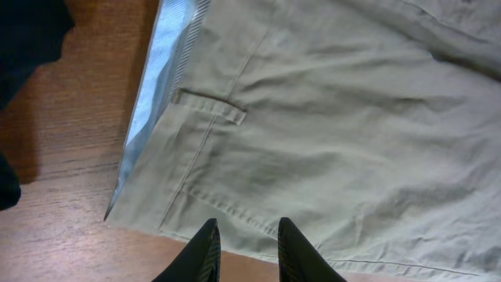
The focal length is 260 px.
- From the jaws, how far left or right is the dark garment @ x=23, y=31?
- Left: 117 mm.
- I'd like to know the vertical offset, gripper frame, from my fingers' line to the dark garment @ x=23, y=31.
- Up: 66 mm.
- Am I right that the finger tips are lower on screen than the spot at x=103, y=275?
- No.
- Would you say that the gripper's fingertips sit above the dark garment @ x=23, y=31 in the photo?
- No.
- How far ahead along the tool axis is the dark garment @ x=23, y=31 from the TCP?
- 71 mm.
